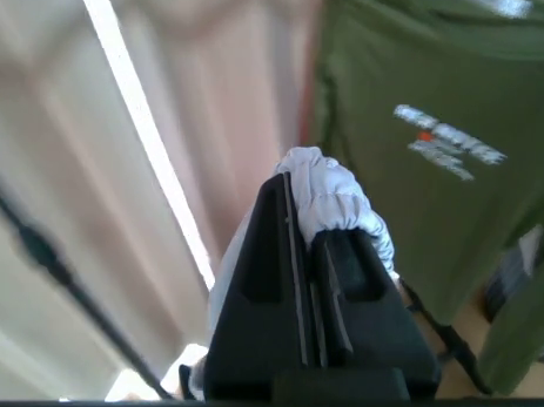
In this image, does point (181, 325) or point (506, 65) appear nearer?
point (506, 65)

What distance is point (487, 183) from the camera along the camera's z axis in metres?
0.497

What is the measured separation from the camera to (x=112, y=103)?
1.670 ft

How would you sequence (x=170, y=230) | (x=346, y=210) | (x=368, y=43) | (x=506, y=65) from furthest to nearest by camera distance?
(x=170, y=230), (x=368, y=43), (x=506, y=65), (x=346, y=210)

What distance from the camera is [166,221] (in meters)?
0.679

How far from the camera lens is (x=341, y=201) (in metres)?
0.108

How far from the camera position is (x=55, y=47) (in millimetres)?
456

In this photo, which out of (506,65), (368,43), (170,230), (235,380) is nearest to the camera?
(235,380)

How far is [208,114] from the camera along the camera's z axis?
629mm

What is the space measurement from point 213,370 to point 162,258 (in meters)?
0.743

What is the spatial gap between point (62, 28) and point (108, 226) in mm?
371

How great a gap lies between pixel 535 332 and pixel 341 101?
0.441 meters

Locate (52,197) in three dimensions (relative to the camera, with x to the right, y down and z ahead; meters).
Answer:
(-0.339, -0.009, 0.588)

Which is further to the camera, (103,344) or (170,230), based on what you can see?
(103,344)

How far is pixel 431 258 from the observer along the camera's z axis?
657mm

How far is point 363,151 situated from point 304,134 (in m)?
0.116

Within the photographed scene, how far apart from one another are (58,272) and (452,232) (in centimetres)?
54.5

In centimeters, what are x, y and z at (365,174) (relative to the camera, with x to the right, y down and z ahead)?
(16.0, -5.1, 66.6)

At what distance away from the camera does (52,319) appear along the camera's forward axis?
79.8 cm

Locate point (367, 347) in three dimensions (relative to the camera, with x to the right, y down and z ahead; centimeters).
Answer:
(1.8, 2.8, 7.5)

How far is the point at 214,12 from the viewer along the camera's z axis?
0.508 meters

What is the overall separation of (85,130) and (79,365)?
25.28 inches
